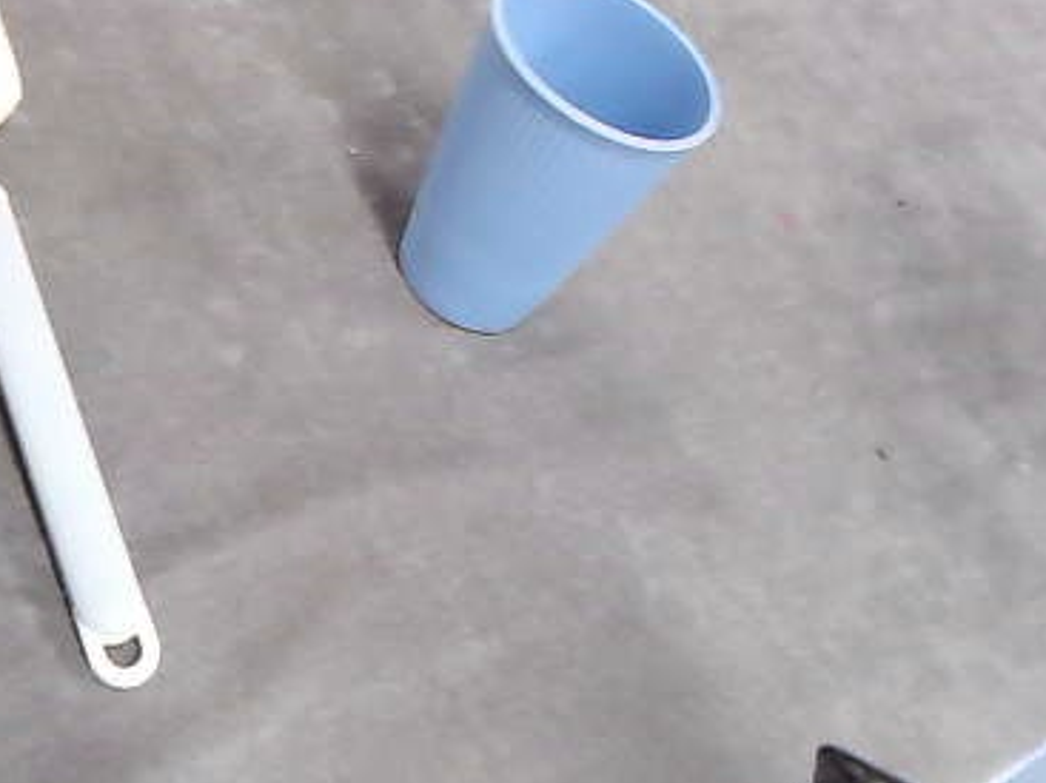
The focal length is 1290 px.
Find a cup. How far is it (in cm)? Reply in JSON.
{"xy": [551, 149], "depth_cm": 40.2}
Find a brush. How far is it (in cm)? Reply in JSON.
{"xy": [24, 363], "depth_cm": 36.9}
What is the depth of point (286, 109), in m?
0.508
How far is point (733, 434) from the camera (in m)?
0.508
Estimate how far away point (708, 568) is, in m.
0.463
